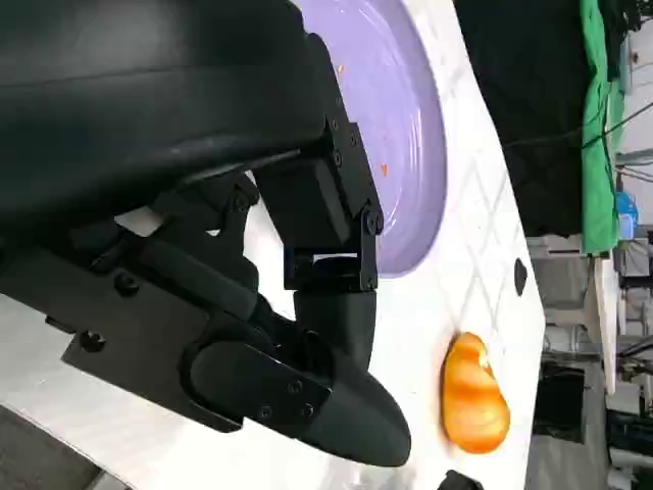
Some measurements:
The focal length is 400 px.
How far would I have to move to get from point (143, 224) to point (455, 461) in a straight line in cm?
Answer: 37.9
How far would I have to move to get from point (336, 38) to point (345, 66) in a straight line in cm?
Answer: 1.8
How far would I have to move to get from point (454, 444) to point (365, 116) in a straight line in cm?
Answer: 32.2
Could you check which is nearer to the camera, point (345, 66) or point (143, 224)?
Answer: point (143, 224)
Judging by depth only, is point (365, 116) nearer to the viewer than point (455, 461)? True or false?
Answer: True
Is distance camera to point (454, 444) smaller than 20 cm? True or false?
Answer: False
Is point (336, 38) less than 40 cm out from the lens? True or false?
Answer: True
